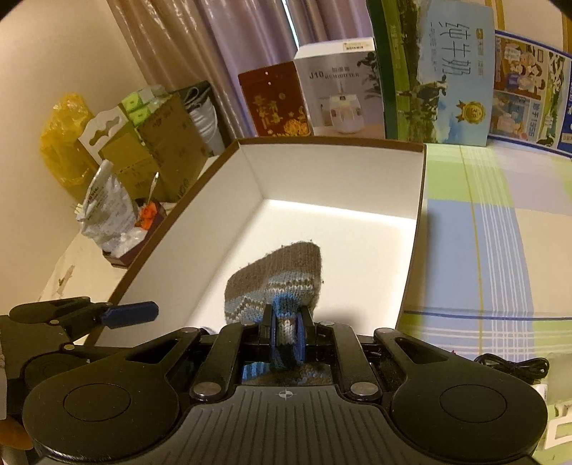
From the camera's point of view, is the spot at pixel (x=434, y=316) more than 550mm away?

No.

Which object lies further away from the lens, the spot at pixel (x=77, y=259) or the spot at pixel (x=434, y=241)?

The spot at pixel (x=77, y=259) sits farther back.

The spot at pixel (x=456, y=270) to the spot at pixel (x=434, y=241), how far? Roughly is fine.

They're about 48mm apart.

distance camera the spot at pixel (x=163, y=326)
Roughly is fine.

278mm or so.

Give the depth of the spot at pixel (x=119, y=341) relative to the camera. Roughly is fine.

I'd say 222mm.

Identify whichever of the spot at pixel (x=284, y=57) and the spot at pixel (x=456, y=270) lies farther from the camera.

The spot at pixel (x=284, y=57) is further away.

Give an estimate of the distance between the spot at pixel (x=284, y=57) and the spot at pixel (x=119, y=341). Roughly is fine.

Just about 1396mm.

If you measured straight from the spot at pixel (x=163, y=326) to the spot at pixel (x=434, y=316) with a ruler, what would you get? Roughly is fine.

Straight line: 301mm.

